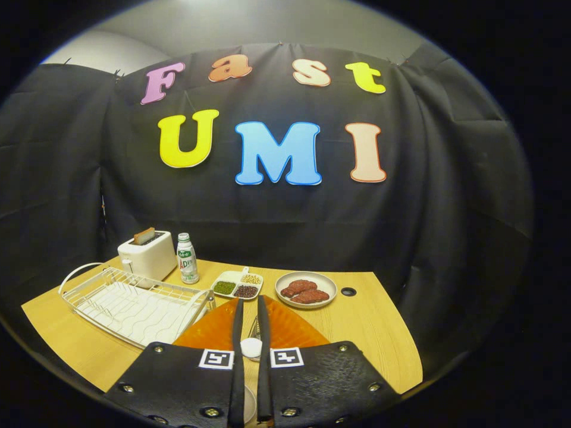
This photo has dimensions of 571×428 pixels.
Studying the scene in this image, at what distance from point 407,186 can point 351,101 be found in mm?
496

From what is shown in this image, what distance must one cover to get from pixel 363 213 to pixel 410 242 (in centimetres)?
29.4

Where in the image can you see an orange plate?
[218, 330]

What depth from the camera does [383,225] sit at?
31.25 inches

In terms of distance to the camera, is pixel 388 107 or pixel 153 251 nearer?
pixel 153 251

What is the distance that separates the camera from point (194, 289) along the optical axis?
1.402ft

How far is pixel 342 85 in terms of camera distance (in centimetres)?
69.8

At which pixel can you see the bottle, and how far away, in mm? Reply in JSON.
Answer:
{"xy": [187, 258], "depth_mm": 542}

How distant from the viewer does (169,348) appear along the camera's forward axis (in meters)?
0.05

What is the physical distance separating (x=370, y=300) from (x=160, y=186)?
98.9cm

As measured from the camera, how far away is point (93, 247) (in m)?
0.66

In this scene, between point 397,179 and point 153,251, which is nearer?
point 153,251

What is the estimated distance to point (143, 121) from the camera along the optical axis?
681 millimetres

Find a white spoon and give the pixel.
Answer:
[251, 347]

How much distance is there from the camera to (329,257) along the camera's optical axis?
82.3 cm

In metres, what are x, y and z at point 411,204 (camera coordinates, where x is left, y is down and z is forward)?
(-0.573, -0.053, 0.748)

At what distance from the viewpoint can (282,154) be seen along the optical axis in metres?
0.75

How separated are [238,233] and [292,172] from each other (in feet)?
1.20

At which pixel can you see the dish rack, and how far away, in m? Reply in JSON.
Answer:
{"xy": [132, 303], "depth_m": 0.369}

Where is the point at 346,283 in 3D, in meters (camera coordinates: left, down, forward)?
(-0.235, 0.289, 0.657)

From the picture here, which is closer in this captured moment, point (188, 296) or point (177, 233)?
point (188, 296)
